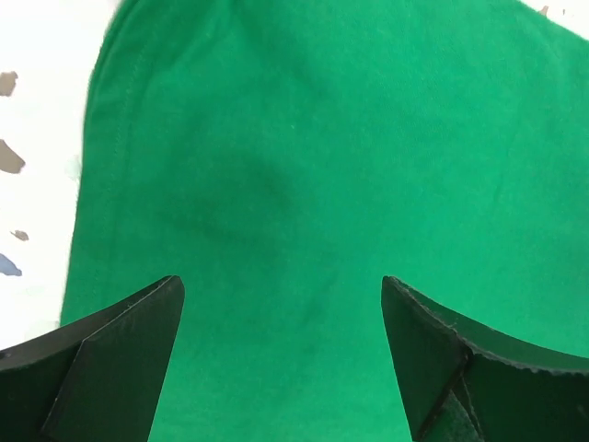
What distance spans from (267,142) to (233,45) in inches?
2.13

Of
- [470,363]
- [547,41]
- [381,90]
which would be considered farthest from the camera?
[547,41]

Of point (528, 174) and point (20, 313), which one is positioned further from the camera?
point (528, 174)

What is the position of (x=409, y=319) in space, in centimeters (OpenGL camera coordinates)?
(3.4, -3.0, -11.2)

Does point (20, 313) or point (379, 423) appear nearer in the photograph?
point (20, 313)

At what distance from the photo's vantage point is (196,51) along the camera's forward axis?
188mm

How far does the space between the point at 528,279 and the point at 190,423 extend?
29.9cm

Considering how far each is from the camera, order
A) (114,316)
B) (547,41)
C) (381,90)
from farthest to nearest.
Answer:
(547,41) > (381,90) > (114,316)

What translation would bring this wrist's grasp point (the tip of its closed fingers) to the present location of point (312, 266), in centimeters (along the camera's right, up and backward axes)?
(1.6, -0.3, -8.7)

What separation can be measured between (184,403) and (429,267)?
19.4cm

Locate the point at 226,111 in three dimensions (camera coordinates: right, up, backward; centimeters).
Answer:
(-4.1, 6.2, -19.9)

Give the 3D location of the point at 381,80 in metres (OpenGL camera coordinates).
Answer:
(0.051, 0.090, -0.225)

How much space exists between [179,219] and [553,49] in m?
0.299

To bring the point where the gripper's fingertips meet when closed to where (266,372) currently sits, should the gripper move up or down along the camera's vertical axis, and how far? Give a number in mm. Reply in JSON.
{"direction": "down", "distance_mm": 76}

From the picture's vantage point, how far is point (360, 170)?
23.0 centimetres

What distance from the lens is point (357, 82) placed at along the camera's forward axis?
0.220 meters

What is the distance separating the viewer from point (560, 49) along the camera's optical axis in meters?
0.272

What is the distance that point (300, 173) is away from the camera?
0.709 ft

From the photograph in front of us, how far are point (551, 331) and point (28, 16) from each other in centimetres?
45.8

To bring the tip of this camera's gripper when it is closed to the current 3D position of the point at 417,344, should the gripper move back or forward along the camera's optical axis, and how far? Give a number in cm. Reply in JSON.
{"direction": "back", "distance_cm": 4.3}

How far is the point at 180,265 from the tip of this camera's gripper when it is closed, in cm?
8.1

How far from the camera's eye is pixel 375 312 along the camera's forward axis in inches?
10.19

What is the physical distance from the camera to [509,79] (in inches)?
10.21

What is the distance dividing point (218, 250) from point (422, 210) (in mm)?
141

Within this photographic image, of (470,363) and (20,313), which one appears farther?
(20,313)

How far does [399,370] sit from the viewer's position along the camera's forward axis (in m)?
0.122

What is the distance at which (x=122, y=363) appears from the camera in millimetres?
96
